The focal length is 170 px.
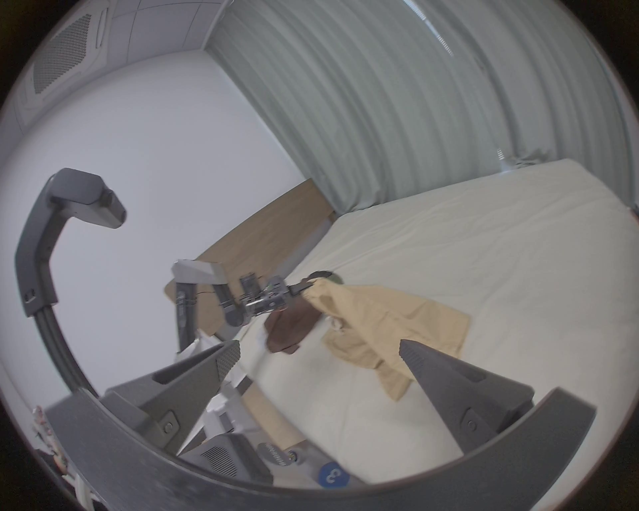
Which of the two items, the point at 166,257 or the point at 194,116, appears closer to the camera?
the point at 166,257

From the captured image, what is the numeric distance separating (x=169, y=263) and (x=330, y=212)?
1382 millimetres

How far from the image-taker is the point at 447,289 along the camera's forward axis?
44.3cm

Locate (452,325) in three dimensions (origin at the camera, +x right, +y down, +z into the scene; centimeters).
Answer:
(33.5, 17.3, 34.7)

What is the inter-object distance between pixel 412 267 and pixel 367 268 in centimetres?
21.2

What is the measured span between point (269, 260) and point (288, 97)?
53.08 inches

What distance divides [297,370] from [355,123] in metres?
1.484

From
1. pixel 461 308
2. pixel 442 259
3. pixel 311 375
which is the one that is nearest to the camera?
pixel 461 308

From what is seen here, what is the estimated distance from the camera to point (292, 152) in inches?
56.68

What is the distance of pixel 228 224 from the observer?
109.2 centimetres

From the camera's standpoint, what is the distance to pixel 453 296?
1.356 feet

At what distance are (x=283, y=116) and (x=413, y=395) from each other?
6.183 ft

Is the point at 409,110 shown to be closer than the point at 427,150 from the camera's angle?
Yes

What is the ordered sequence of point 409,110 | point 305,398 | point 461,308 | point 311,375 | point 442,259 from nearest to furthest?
1. point 461,308
2. point 305,398
3. point 311,375
4. point 442,259
5. point 409,110

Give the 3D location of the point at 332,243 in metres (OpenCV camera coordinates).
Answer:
(0.095, -0.088, 1.231)

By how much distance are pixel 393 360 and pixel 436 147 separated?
4.074 feet

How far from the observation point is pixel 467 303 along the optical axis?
0.367 m

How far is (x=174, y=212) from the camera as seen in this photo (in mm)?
881

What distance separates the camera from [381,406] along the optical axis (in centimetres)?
30.3

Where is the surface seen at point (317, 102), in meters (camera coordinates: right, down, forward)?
(-0.013, -1.176, 1.056)

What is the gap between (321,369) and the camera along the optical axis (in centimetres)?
48.0

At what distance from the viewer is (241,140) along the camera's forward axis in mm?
1222

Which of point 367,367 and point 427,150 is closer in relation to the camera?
point 367,367
